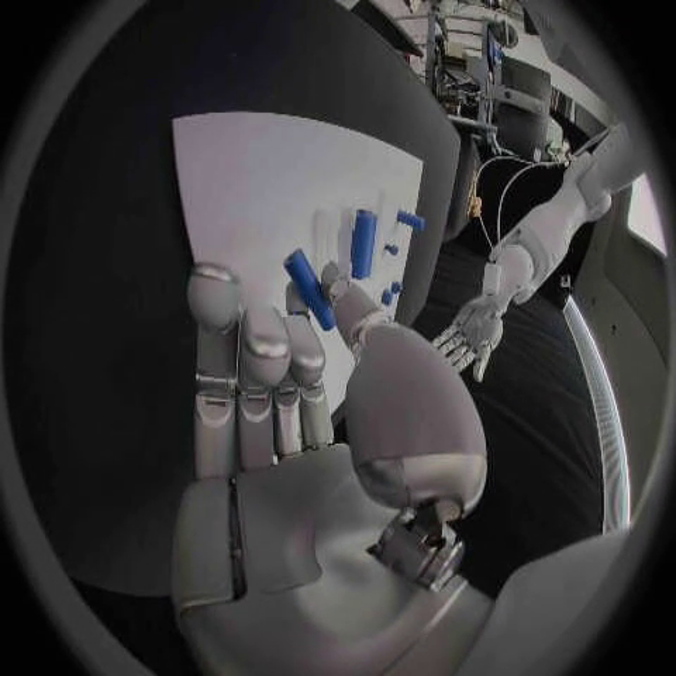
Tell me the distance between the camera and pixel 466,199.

From where the picture was taken, pixel 466,199 is about 1111 mm away.

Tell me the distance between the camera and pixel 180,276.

From where the picture was taken, pixel 180,276 is about 102 mm away.

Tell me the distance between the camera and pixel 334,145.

From where the picture was taken, pixel 334,145 is about 143 mm away.

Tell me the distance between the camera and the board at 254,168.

From where the picture was taken, the board at 254,168 is about 106 mm away.

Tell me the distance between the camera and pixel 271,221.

From where the picture was taken, pixel 271,221 is about 135 mm away.

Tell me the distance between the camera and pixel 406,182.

From where the picture was taken, pixel 406,182 is about 261 mm away.

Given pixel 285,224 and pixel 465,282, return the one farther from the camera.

Ranking pixel 285,224 and pixel 465,282 by depth, the farther comes out as pixel 465,282.

